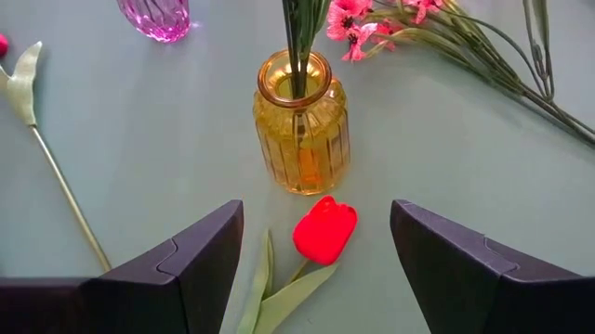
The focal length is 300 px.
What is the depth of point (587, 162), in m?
0.229
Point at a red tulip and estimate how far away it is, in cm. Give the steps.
Position in the image: (324, 230)
Edges: (307, 258), (340, 202)
Span in pixels = √((340 - 307)² + (258 - 202)²) = 65 px
Physical span ≈ 4.6 cm
Distance from the camera = focal length · physical span / span in pixels = 300 · 4.6 / 65 = 21.2 cm
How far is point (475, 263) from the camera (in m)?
0.064
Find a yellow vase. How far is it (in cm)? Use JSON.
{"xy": [302, 130], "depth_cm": 16.5}
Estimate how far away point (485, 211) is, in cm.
22.5
